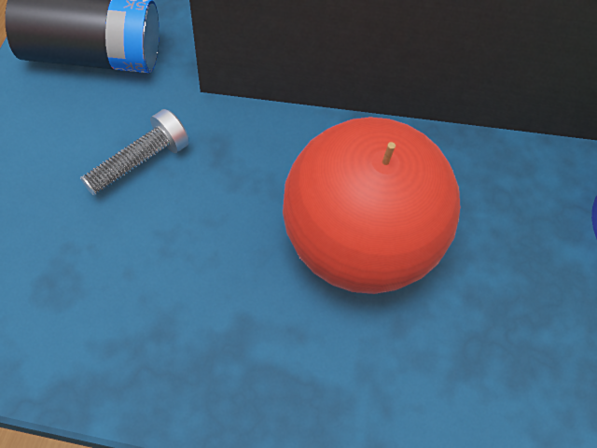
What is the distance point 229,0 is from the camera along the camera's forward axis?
241mm

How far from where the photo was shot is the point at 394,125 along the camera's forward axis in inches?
8.73

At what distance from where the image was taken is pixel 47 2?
269 millimetres

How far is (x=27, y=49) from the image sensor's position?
0.28 metres

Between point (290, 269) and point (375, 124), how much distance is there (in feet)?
0.24

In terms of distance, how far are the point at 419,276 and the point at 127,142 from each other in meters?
0.14

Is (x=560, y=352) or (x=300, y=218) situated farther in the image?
(x=560, y=352)

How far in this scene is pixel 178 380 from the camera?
23.2 cm

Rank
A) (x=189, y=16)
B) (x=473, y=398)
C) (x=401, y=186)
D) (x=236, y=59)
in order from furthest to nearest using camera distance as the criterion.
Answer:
1. (x=189, y=16)
2. (x=236, y=59)
3. (x=473, y=398)
4. (x=401, y=186)

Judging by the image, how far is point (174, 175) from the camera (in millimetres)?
272

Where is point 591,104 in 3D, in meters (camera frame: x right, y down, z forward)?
(0.132, -0.054, 0.274)

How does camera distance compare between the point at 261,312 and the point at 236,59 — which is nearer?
the point at 261,312

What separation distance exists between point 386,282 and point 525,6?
117mm

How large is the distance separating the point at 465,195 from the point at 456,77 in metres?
0.05

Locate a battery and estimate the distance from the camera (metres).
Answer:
[85,33], 0.270 metres

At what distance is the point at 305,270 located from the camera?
0.26 metres

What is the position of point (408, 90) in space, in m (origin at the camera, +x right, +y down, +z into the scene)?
(0.050, -0.061, 0.278)

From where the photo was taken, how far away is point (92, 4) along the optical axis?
271mm
